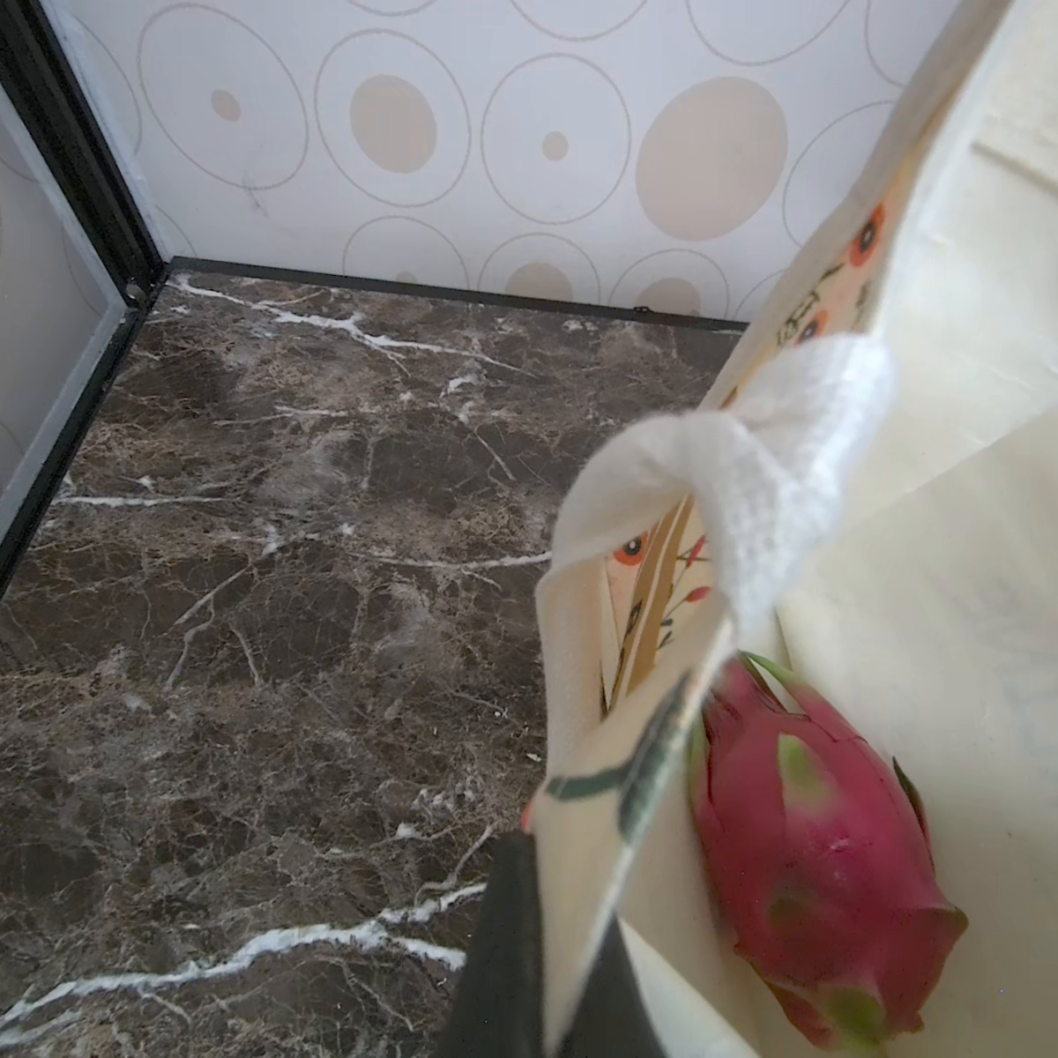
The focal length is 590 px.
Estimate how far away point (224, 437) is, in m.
0.383
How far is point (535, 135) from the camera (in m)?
0.409
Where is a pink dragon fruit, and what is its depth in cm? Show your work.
Position in the image: (811, 821)
Opposite edges: (713, 889), (920, 806)
Span in pixels = √((920 − 713)² + (889 − 806)²) = 223 px
Real span ≈ 8.6 cm
Depth = focal length × real span ÷ span in pixels = 590 × 8.6 ÷ 223 = 22.8 cm
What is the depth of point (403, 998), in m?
0.253
